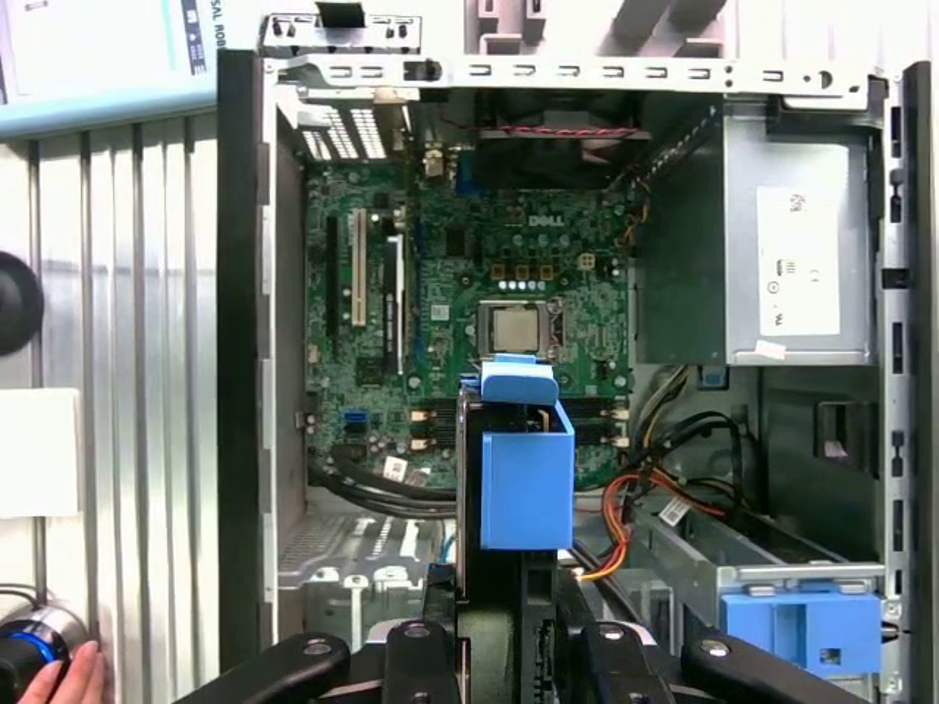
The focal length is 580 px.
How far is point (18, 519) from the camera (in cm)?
44.0
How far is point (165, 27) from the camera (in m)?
0.418
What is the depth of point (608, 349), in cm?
44.2
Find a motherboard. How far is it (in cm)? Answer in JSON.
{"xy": [437, 275], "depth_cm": 43.7}
